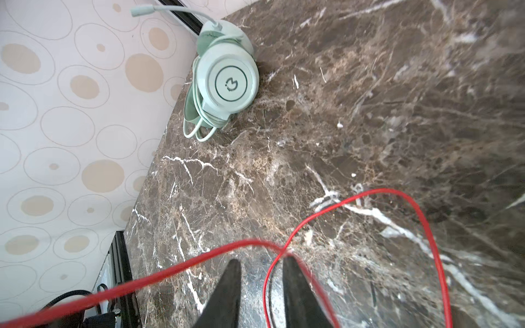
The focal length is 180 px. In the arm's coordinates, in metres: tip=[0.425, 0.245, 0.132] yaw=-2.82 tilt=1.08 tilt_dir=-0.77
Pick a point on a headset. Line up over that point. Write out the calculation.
Headset: at (221, 93)
Spot straight below the gripper: (338, 259)
Offset right in the image ≈ -0.124 m
Offset up in the image ≈ 0.222 m
Image right, in the arm's axes = (cos(yaw), sin(yaw)) = (cos(-2.82), sin(-2.82)) = (-0.949, -0.316)
Image up, in the arm's axes = (-sin(yaw), cos(yaw)) = (0.316, -0.949)
Move = offset right · image right + offset up · image up = -0.124 · (-0.949, -0.316) + 0.222 · (0.316, -0.949) = (0.188, -0.171) m
Target = tip + move = (0.425, 0.245) + (0.188, -0.171) = (0.613, 0.074) m
Distance to move = √(0.188² + (-0.171)²) = 0.254 m
Lined up before moving (within 0.02 m)? 0.254 ≥ 0.02, so no
